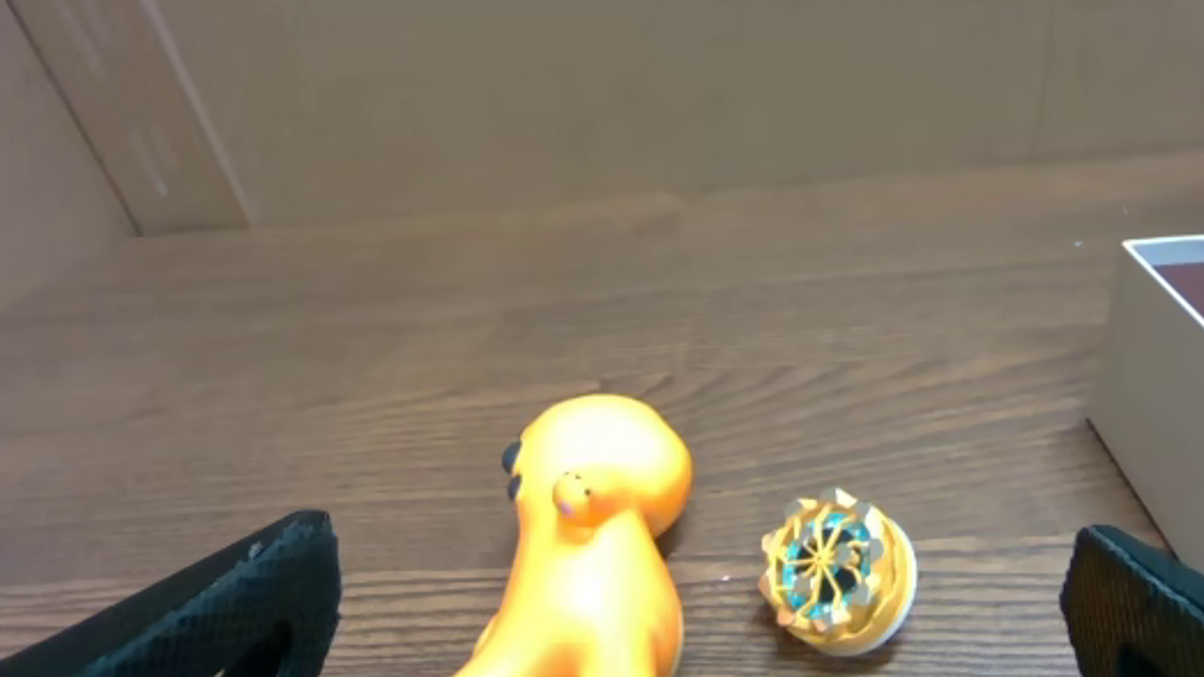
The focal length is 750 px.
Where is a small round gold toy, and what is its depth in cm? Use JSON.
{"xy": [841, 569], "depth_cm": 24.8}
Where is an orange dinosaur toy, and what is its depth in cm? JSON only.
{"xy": [592, 535], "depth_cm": 22.9}
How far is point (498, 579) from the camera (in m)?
0.296
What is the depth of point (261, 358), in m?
0.458
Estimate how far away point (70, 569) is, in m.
0.324
